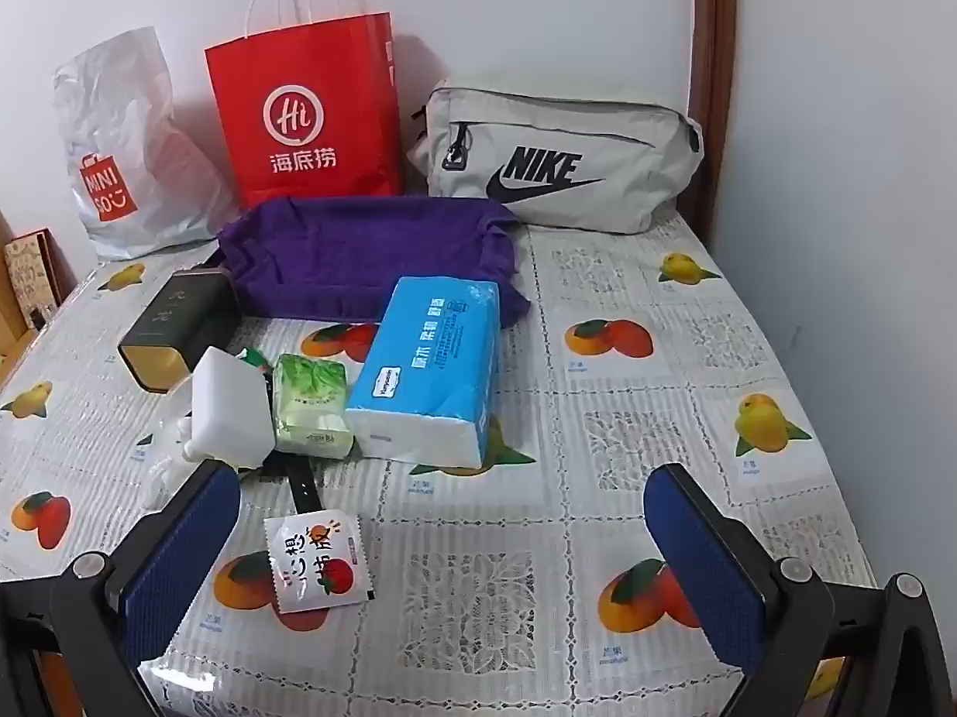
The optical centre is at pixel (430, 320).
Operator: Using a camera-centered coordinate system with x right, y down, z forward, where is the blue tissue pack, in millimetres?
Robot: [-16, 49, 306]
